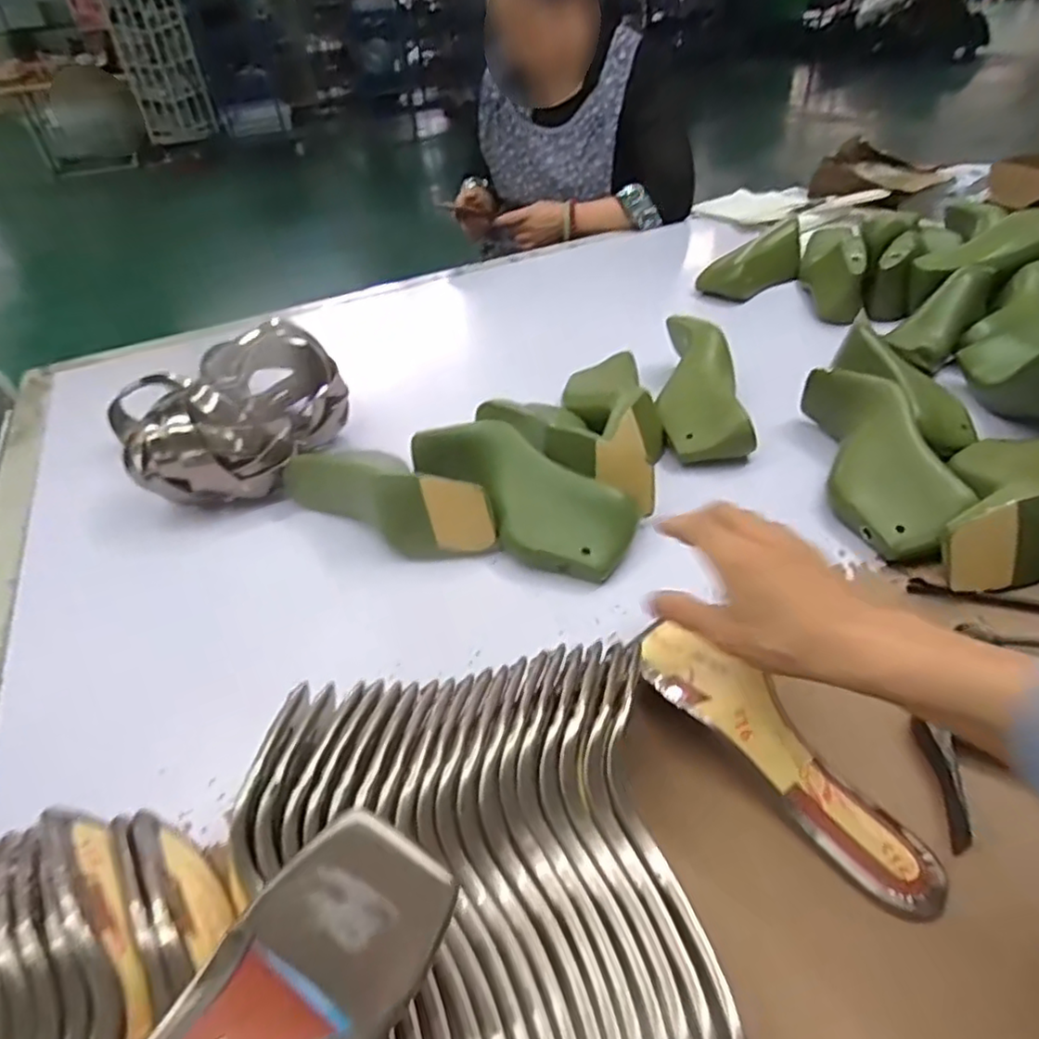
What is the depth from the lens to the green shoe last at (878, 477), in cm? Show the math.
Opposite edges: (812, 372), (939, 552)
Actual size across the line of sight: about 20.0 cm
Apparent size = sqrt((939 - 812)^2 + (552 - 372)^2) = 220 px
Focal length: about 640 px
Distance from the camera = focal length * actual size / apparent size = 640 * 20.0 / 220 = 58.2 cm
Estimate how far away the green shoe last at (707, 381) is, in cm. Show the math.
Opposite edges: (674, 315), (719, 463)
Actual size across the line of sight: about 17.1 cm
Apparent size = sqrt((719 - 674)^2 + (463 - 315)^2) = 155 px
Distance from the camera = focal length * actual size / apparent size = 640 * 17.1 / 155 = 70.6 cm
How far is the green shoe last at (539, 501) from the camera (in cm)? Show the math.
Opposite edges: (415, 434), (622, 561)
Actual size across the line of sight: about 21.8 cm
Apparent size = sqrt((622 - 415)^2 + (561 - 434)^2) = 243 px
Distance from the camera = focal length * actual size / apparent size = 640 * 21.8 / 243 = 57.4 cm
